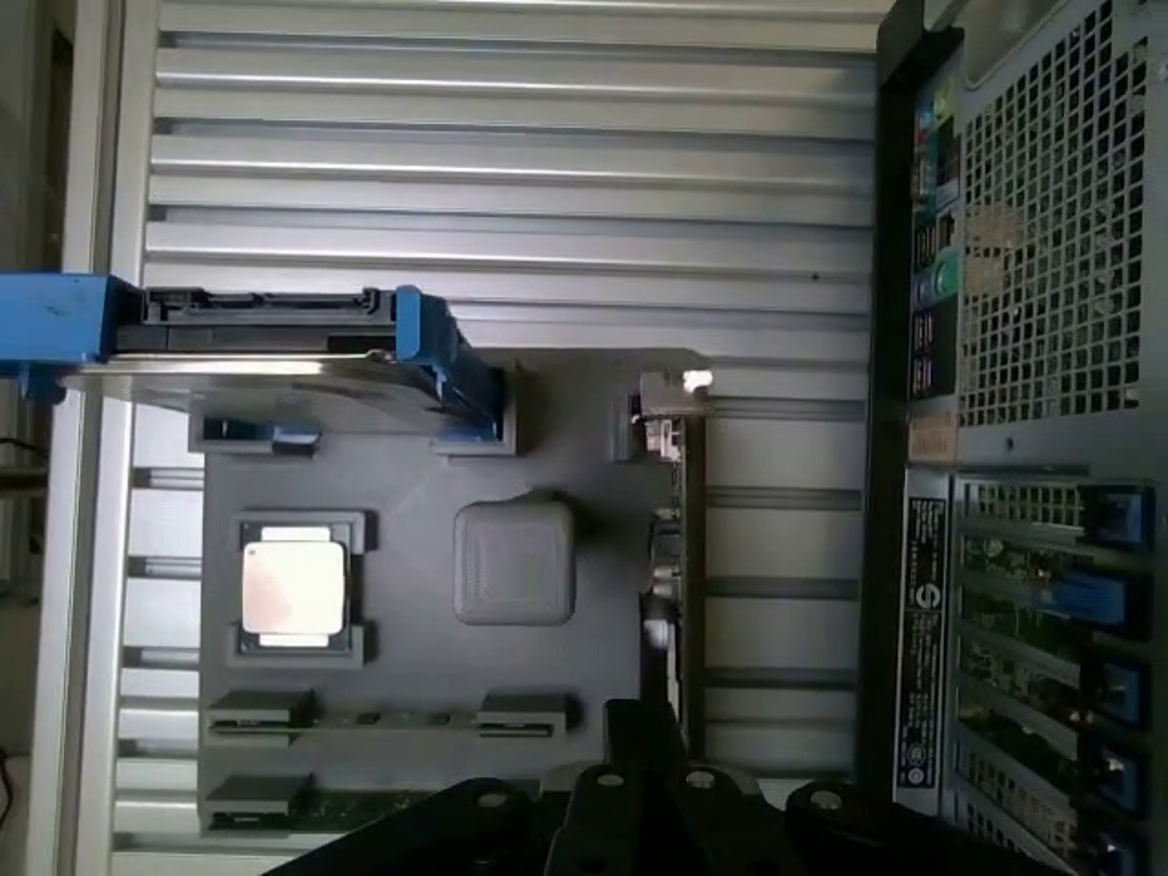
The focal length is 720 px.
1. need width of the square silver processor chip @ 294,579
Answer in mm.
~41 millimetres.
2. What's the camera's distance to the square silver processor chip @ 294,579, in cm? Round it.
~29 centimetres.
